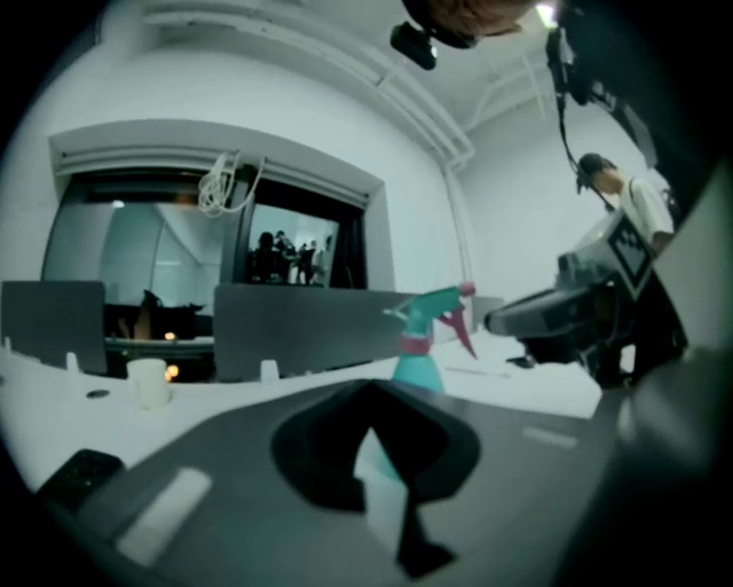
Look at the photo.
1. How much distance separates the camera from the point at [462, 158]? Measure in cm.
164.9
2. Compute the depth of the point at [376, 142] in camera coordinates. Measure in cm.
106.1
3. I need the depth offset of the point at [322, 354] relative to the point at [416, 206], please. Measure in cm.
-74.0
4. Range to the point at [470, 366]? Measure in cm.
44.4
